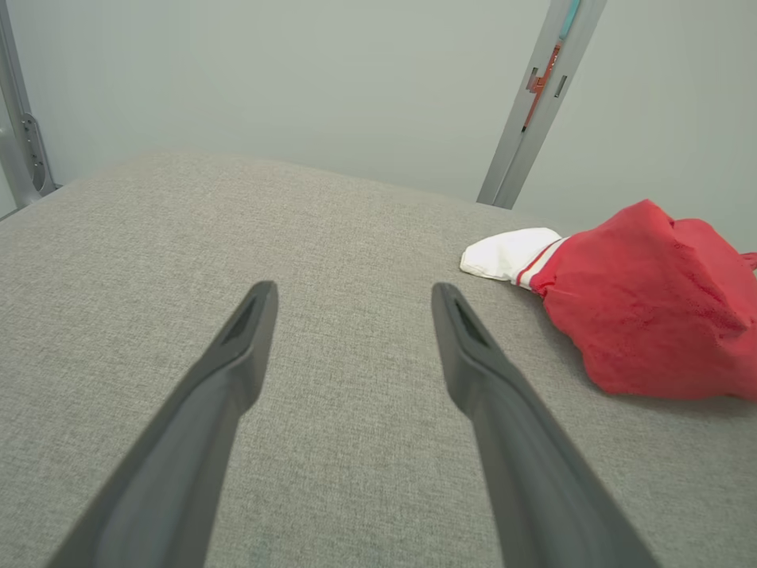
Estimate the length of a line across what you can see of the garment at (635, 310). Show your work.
Real size: about 11.8 cm
Opposite edges: (632, 394), (641, 201)
Size in pixels = sqrt((641 - 632)^2 + (394 - 201)^2) = 193 px
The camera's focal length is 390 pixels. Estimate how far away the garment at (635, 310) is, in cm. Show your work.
Distance = focal length * real size / size in pixels = 390 * 11.8 / 193 = 23.8 cm
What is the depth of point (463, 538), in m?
0.172
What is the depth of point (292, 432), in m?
0.197
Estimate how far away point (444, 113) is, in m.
0.700
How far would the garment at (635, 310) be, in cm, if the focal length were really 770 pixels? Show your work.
Distance = focal length * real size / size in pixels = 770 * 11.8 / 193 = 47.1 cm
